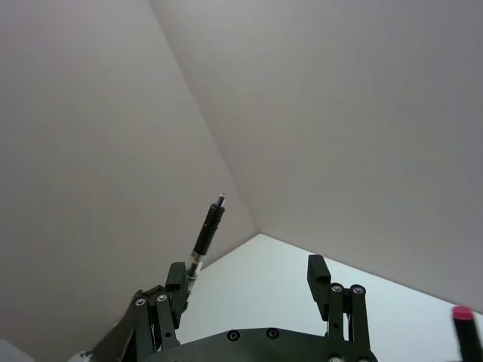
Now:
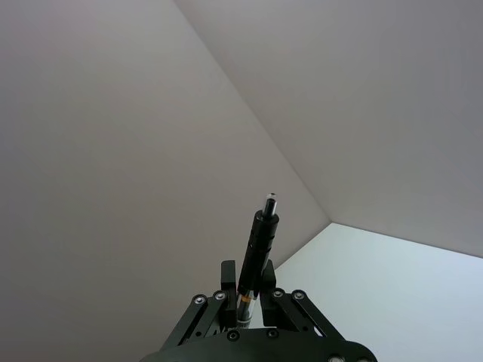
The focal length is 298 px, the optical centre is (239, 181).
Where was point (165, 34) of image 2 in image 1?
[141, 38]
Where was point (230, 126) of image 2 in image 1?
[186, 133]
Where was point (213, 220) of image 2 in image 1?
[156, 215]
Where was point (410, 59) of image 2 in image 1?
[332, 117]
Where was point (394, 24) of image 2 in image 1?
[325, 91]
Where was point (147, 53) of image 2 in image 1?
[121, 51]
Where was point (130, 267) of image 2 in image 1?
[68, 249]
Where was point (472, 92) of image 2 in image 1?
[365, 150]
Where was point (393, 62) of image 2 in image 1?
[322, 116]
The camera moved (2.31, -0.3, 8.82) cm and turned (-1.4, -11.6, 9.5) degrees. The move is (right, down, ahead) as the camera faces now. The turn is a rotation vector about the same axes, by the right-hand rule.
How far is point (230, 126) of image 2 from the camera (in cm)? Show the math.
Match in image 1: (186, 133)
Lens distortion: small
Corrected for the turn = (186, 133) rotated by (1.4, 11.6, -9.5) degrees = (239, 131)
Disparity in x = 239 - 230 = 9 px, too small to triangulate
Depth ≈ 76.6 cm
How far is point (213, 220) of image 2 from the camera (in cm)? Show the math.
Match in image 1: (156, 215)
Lens distortion: small
Corrected for the turn = (156, 215) rotated by (1.4, 11.6, -9.5) degrees = (224, 215)
Disparity in x = 224 - 213 = 11 px
Pixels from centre = 224 - 239 = -15 px
Depth = (focal length · move right - pixels from centre · move ahead) / disparity = (298 · 2.31 - (-15) · 8.82) / 11 = (688.38 - (-132.3)) / 11 = 820.68 / 11 = 74.6 cm
